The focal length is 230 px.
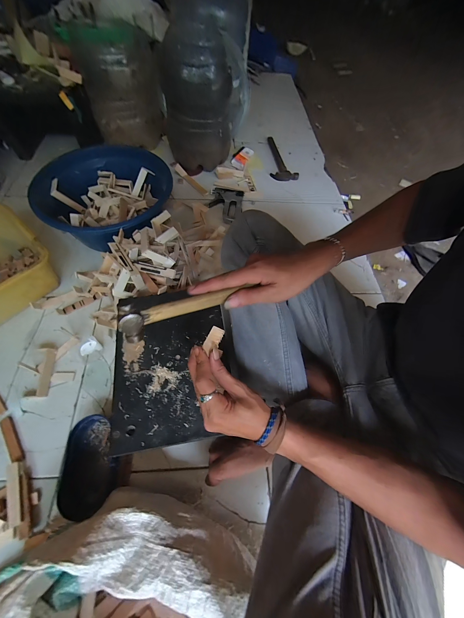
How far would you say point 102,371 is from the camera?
523 millimetres

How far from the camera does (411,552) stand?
260 millimetres

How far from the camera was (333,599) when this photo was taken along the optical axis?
0.701 ft

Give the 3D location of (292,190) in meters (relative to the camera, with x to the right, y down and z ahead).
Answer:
(0.228, -0.448, 0.859)

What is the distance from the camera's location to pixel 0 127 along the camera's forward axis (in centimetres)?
74.1

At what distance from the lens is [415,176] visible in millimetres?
1336

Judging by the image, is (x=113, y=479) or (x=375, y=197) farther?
(x=375, y=197)

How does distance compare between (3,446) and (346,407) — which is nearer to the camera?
(346,407)

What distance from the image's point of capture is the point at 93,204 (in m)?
0.658

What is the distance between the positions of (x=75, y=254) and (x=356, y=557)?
814 mm

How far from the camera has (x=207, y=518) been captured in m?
0.369

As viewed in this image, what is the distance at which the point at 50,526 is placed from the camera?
39.2 centimetres

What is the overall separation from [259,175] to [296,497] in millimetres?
947

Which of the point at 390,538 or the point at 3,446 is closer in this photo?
the point at 390,538

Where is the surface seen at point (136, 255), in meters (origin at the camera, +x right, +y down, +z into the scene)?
(-0.204, -0.115, 0.487)

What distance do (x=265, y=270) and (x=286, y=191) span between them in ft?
2.347

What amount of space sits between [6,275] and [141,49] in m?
0.805

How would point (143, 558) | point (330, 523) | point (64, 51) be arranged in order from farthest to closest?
point (64, 51) → point (143, 558) → point (330, 523)

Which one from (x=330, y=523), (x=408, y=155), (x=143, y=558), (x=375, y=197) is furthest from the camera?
(x=408, y=155)

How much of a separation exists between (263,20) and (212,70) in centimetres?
152.3

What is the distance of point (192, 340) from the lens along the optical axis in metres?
0.435

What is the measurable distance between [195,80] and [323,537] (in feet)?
3.045

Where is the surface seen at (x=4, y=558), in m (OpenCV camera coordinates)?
(-0.379, 0.416, 0.380)
